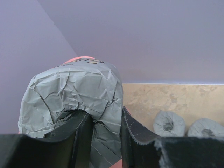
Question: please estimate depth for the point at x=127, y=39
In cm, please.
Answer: 52

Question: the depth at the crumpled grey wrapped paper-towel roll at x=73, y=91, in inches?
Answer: 4

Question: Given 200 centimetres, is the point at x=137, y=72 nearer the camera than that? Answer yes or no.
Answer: Yes

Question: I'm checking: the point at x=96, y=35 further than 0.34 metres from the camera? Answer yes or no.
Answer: Yes

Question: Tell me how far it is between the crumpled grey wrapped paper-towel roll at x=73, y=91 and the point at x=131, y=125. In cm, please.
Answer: 5

